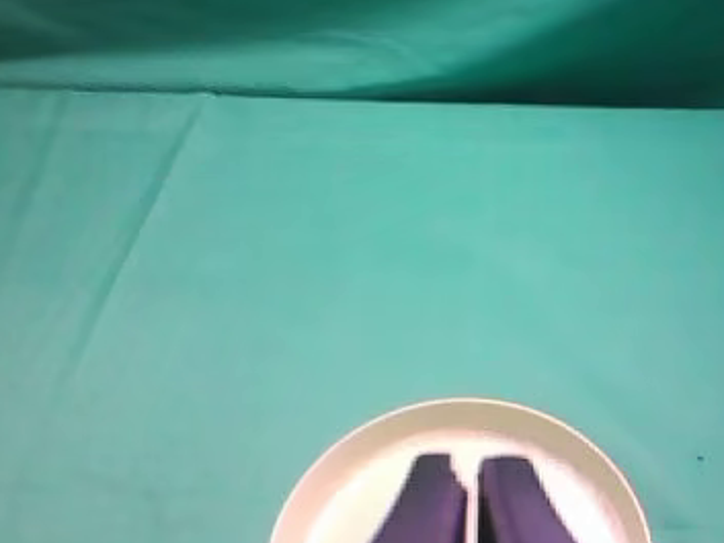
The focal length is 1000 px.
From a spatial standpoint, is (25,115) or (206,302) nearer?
(206,302)

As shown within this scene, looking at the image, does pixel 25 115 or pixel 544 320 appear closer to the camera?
pixel 544 320

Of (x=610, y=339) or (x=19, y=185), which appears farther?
(x=19, y=185)

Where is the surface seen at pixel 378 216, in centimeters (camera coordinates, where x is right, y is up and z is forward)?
(1.1, 3.7, 66.9)

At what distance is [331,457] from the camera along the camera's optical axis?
52.5 cm

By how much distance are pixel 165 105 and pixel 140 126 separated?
27 mm

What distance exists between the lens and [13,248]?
2.291 ft

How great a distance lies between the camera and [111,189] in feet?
2.38

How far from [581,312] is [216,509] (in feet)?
0.76

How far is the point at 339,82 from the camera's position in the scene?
75.7 cm

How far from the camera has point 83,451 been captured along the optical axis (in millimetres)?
579

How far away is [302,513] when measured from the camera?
51.2 centimetres

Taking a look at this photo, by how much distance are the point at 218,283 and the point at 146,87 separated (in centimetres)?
22.7

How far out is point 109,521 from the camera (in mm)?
546

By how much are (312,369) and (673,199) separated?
0.844 feet

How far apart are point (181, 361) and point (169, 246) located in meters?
0.10

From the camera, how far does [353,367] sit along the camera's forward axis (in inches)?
23.18

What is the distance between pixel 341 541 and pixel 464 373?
4.69 inches

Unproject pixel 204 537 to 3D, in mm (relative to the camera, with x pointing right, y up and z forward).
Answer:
(-79, -135, 531)

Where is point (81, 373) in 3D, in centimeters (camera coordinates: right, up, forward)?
(-16.3, -5.9, 61.7)

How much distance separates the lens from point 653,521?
497mm
